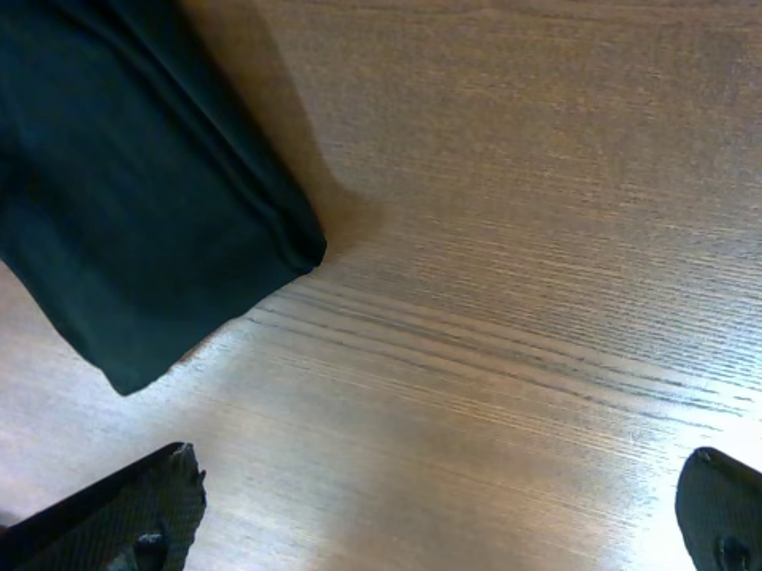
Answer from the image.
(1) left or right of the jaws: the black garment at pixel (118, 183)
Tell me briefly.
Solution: Confirmed: left.
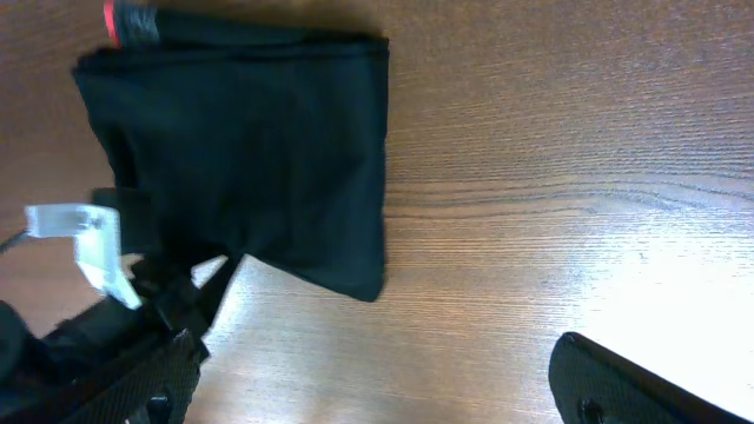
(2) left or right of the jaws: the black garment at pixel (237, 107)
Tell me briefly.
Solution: Confirmed: left.
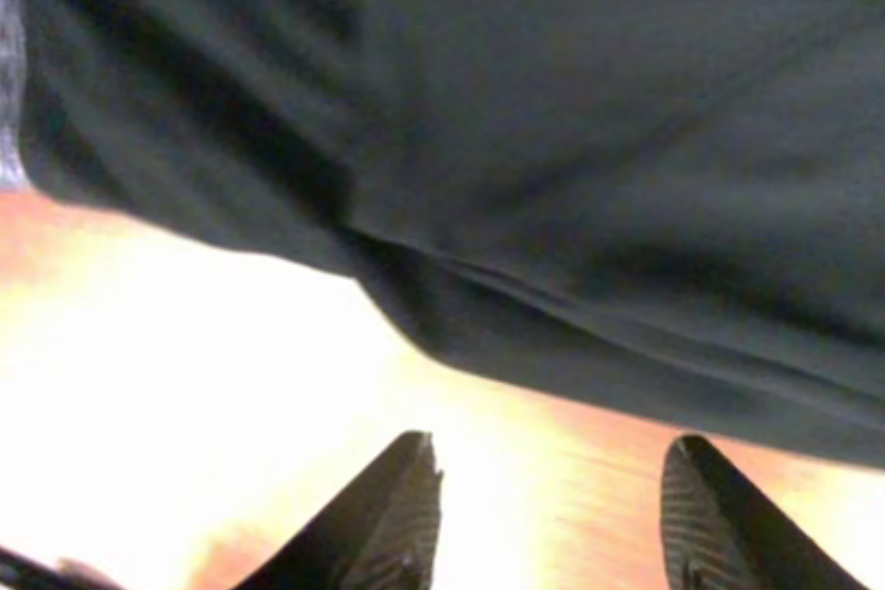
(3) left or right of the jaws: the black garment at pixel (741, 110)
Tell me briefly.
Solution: Confirmed: right.
